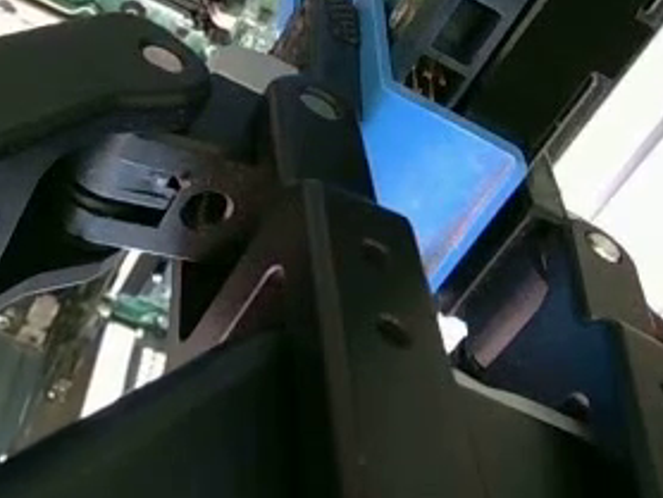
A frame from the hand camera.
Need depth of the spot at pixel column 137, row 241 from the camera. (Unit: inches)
4.2
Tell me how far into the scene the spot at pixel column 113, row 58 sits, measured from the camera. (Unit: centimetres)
10.1
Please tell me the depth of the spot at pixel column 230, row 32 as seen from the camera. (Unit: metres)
0.408
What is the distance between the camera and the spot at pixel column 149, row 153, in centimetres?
10.2
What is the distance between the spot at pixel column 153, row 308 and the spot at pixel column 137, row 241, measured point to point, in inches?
15.9
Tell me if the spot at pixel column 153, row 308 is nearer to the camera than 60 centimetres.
Yes.
